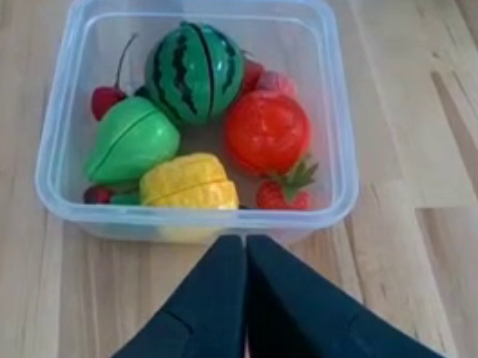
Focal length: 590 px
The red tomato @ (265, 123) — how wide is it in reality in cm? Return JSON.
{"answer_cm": 5.2}
